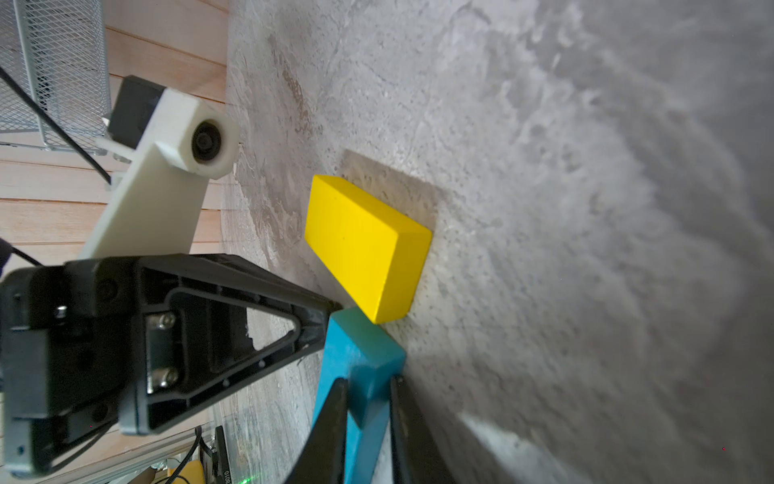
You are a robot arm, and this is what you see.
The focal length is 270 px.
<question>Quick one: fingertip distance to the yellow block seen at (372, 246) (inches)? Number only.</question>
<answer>2.0</answer>
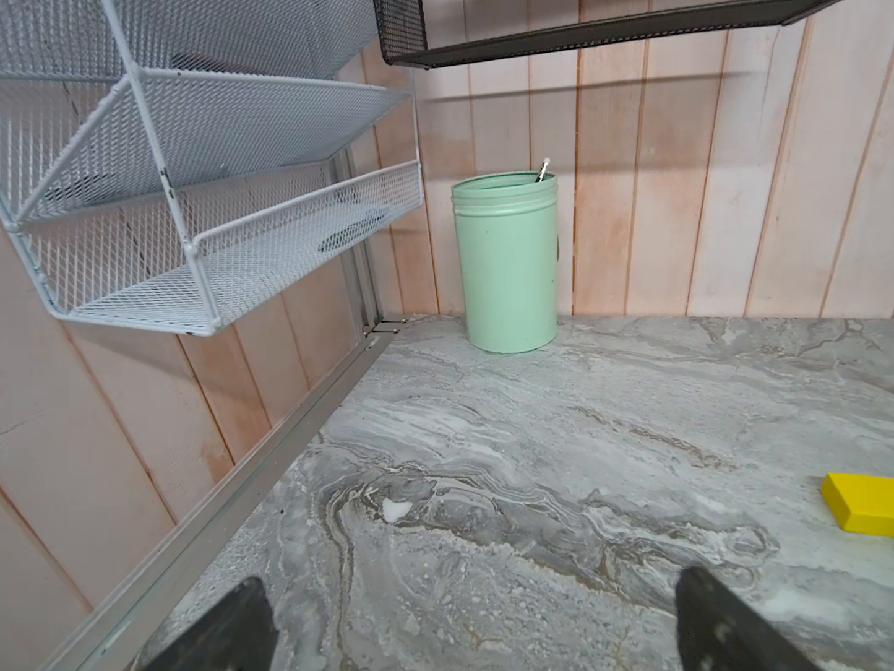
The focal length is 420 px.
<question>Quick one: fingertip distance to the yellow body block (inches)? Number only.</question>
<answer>10.6</answer>
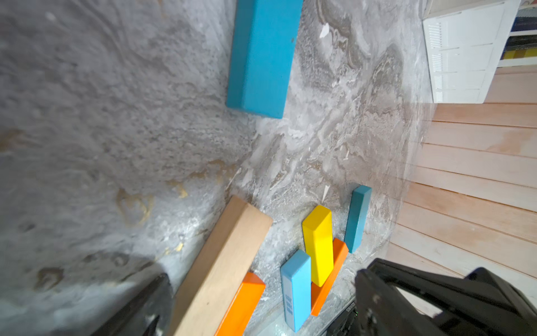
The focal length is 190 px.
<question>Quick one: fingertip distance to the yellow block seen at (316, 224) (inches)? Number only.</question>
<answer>3.6</answer>
